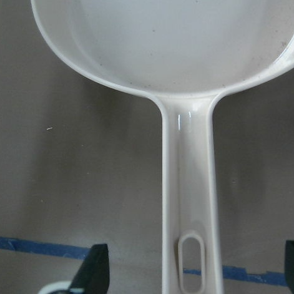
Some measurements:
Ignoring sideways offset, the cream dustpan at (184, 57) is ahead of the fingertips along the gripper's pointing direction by 9 centimetres.
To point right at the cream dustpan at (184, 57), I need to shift 0 centimetres left and 12 centimetres up.
